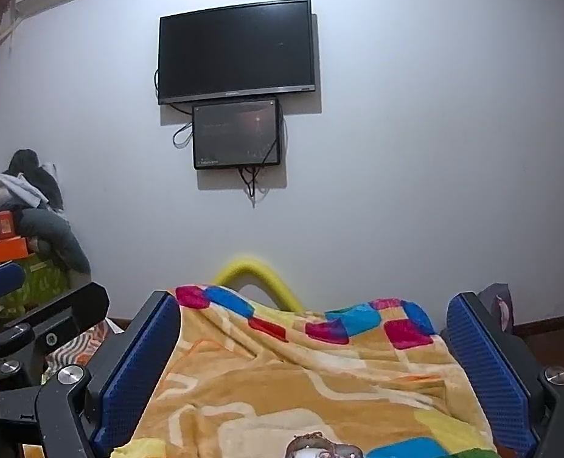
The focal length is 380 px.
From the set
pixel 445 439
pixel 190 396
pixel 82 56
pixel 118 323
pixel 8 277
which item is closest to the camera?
pixel 8 277

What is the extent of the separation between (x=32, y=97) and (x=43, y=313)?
2247 mm

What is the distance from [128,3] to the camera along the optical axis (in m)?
1.595

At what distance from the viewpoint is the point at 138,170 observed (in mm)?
1731

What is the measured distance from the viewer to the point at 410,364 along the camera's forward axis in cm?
79.6

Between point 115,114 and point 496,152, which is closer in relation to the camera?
point 496,152

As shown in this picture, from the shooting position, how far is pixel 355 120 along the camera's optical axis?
1579 mm

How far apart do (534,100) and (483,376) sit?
190.3 cm

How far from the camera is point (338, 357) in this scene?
87.1 centimetres

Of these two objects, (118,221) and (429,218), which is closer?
(429,218)

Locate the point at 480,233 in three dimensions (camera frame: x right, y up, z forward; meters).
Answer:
(0.934, -0.036, 1.602)

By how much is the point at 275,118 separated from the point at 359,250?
2.272 feet

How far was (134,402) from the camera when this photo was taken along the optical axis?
9.6 cm

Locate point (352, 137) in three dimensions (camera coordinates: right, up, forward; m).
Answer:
(0.307, 0.398, 1.594)

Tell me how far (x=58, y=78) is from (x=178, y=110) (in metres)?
0.816

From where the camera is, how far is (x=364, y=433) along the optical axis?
0.485 m

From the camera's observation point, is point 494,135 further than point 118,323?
Yes

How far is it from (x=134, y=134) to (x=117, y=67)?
14.67 inches

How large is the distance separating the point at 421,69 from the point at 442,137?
327 millimetres

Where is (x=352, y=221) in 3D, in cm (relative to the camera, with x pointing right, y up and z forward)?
(31.3, 3.1, 165.8)

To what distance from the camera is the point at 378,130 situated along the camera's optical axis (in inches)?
62.02

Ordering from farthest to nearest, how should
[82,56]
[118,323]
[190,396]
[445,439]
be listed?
[82,56] → [118,323] → [190,396] → [445,439]

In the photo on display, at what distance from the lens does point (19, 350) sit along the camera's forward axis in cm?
10.3
